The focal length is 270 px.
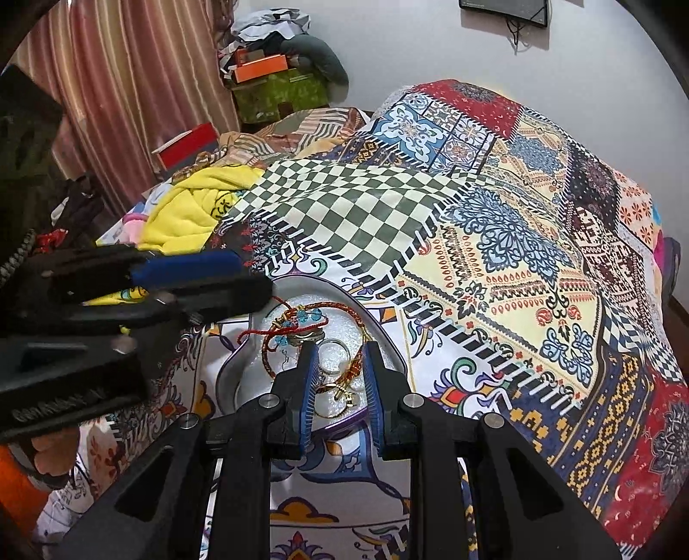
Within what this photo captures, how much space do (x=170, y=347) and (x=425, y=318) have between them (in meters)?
0.15

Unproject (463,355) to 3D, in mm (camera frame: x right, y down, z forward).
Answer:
(82, 45, 153)

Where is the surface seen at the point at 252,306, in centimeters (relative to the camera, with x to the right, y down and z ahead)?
(-3.5, 0.9, 10.6)

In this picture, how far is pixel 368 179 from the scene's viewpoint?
0.772 feet

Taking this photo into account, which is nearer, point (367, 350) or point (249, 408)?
point (249, 408)

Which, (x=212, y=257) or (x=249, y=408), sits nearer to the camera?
(x=249, y=408)

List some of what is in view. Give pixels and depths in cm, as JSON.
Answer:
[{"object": "patchwork bedspread", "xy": [495, 241], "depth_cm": 17.5}]

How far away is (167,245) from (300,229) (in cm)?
26.8

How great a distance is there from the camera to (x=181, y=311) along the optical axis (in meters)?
0.08

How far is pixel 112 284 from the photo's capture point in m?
0.10

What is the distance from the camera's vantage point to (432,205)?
0.20m

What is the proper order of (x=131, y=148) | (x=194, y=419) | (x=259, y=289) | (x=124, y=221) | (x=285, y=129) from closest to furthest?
(x=194, y=419), (x=259, y=289), (x=124, y=221), (x=285, y=129), (x=131, y=148)

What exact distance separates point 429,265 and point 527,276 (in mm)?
77

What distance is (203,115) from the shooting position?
1261mm

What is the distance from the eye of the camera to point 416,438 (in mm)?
64

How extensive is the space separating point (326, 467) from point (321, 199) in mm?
198

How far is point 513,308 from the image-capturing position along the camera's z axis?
0.15m

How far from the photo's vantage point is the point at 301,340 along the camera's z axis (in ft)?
0.48
